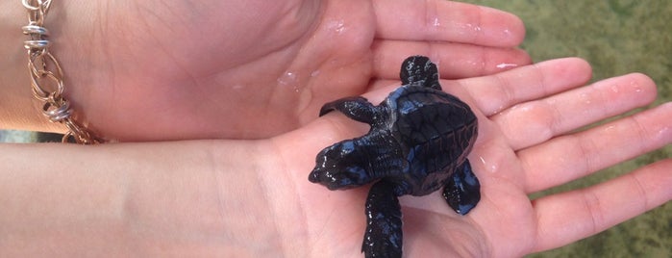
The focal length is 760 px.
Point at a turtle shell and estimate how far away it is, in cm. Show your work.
Position in the image: (429, 136)
Edge pixels: (428, 88), (428, 193)
Apparent size = 193 - 88 = 105 px
Actual size: about 4.3 cm
Distance = focal length * actual size / apparent size = 760 * 4.3 / 105 = 31.1 cm
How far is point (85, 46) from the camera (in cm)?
31.8
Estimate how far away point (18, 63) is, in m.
0.322
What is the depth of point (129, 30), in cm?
31.7
